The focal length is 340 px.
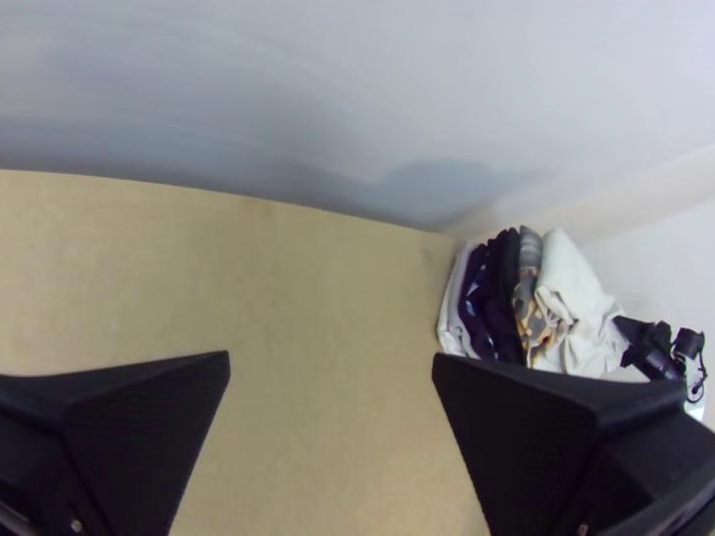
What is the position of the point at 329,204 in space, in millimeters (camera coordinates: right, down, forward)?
(-58, -132, 706)

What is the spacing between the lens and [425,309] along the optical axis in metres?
0.529

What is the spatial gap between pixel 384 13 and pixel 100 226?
1.125 ft

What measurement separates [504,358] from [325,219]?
0.363 m

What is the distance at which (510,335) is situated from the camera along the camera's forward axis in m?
0.490

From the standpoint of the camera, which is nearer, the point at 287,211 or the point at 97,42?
the point at 97,42

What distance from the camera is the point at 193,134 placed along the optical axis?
399 mm

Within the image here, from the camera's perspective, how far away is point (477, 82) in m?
0.402

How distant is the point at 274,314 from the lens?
13.52 inches

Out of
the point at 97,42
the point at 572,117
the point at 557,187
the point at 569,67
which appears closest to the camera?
the point at 97,42

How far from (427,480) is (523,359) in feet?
0.800

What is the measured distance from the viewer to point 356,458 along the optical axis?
36.1cm

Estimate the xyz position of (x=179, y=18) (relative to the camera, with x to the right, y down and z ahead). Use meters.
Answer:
(-0.161, -0.239, 0.226)

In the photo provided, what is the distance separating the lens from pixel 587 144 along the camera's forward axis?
0.584 metres

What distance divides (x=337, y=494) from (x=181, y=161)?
49.8 cm

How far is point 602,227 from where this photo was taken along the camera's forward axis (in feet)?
4.258

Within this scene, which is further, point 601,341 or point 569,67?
point 601,341

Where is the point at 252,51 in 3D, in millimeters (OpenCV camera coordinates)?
(-106, -231, 298)

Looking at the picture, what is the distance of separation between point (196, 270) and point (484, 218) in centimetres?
86.9

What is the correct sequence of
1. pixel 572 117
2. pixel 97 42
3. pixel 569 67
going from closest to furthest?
pixel 97 42
pixel 569 67
pixel 572 117

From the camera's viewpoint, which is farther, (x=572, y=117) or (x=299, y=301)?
(x=572, y=117)

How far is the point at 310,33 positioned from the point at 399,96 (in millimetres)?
165

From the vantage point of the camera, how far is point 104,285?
9.09 inches
